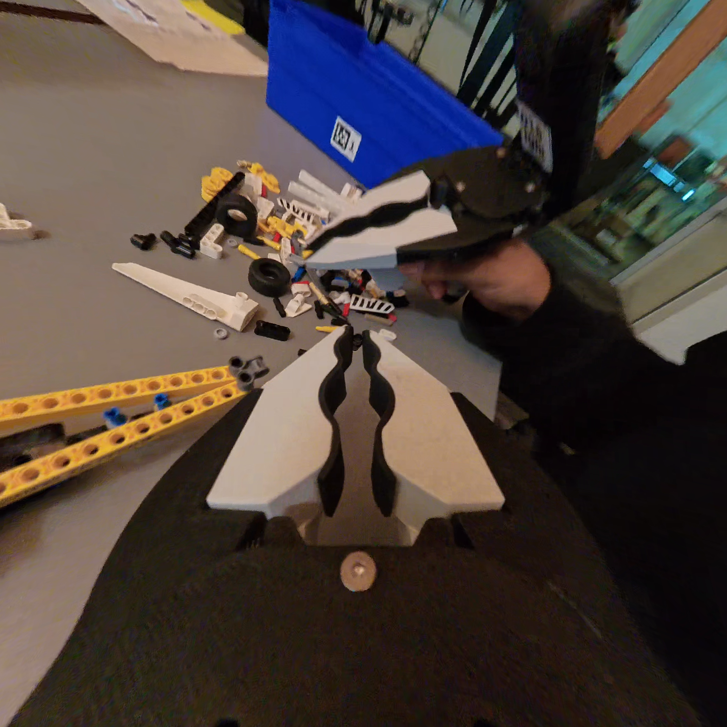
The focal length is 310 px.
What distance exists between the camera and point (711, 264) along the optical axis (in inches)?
94.39

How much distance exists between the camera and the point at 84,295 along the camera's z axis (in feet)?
0.57

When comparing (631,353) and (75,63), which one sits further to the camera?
(75,63)

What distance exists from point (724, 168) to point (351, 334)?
6.33m

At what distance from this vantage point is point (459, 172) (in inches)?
8.14

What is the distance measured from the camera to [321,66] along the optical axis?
0.35 m

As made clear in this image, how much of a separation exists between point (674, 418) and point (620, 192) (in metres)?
5.61

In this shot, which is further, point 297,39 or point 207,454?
point 297,39

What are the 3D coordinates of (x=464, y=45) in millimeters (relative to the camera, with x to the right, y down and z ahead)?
(1423, -4466, 4285)

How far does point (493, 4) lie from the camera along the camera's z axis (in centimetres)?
108.3

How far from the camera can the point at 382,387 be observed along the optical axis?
0.10 metres

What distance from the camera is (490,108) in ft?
5.12

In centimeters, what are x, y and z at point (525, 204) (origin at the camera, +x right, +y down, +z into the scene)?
(10.0, -9.8, 18.8)

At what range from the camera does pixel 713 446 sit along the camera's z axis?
0.19m

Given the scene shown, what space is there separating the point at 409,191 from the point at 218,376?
0.18 metres

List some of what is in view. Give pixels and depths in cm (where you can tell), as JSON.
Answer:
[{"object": "blue bin", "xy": [354, 90], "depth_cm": 34.4}, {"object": "small black pin", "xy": [356, 341]}, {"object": "grey table", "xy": [98, 157], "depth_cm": 23.6}]

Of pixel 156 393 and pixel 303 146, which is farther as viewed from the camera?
pixel 303 146

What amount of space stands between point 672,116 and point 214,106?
6.46 metres
